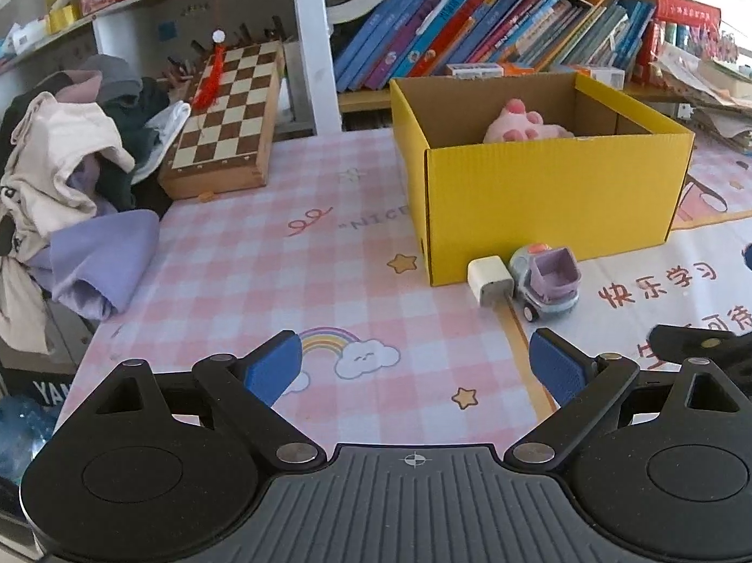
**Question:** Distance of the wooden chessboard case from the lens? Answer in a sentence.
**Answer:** The camera sees the wooden chessboard case at a depth of 480 mm.

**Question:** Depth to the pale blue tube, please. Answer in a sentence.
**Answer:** I don't see any pale blue tube in this image.

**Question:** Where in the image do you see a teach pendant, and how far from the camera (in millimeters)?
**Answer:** I don't see the teach pendant anywhere in the frame.

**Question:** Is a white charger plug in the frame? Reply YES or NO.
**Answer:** YES

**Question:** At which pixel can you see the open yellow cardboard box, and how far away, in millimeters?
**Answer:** (x=551, y=194), 287 mm

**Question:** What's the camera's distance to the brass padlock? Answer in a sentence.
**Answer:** I can't spot any brass padlock.

